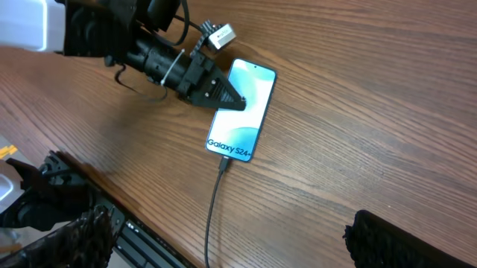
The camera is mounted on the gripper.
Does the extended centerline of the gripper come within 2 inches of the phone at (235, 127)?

No

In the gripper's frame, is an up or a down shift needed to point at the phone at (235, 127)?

Down

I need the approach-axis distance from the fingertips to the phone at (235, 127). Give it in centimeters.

About 29 centimeters

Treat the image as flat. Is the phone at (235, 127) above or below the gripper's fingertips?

Above

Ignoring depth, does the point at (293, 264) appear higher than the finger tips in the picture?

No

